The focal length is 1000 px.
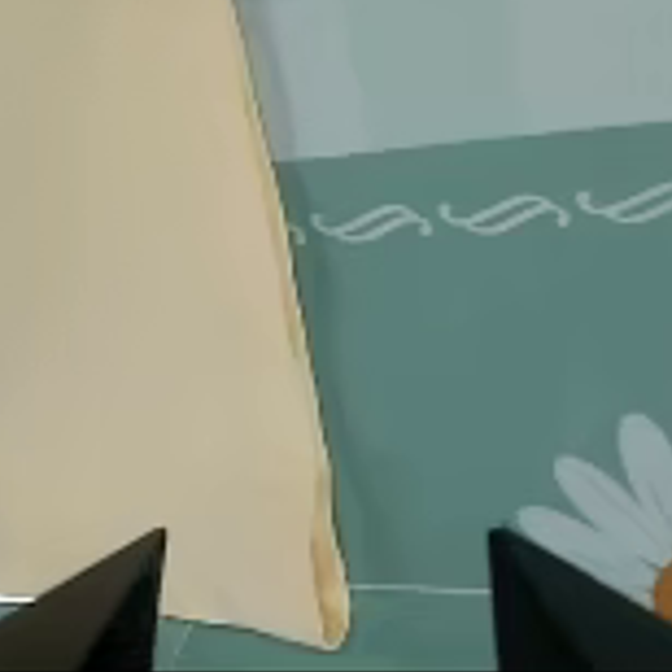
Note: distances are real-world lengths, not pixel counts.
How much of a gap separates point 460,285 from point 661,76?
0.246 feet

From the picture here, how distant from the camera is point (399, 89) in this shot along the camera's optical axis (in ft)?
0.87

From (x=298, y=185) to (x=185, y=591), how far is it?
15.6 centimetres

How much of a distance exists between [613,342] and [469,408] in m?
0.05

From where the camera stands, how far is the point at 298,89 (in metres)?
0.27

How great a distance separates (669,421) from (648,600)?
0.06 meters

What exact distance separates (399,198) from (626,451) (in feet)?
0.32

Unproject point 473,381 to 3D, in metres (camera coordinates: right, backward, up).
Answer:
(0.040, -0.293, -0.013)

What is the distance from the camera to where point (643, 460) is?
11.34 inches

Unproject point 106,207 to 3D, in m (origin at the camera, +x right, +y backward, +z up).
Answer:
(-0.069, -0.302, 0.039)

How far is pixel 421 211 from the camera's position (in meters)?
0.28

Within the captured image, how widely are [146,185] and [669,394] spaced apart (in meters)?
0.16

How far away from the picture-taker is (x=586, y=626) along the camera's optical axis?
0.483 feet

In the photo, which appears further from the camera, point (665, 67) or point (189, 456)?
point (189, 456)

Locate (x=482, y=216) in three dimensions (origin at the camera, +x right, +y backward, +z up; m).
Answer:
(0.040, -0.273, 0.033)

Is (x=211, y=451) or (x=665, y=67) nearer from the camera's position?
(x=665, y=67)

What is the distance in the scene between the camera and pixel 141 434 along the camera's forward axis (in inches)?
13.04

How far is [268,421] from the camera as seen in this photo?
0.32m

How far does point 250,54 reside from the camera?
27.2 centimetres

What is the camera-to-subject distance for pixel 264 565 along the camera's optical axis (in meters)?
0.34
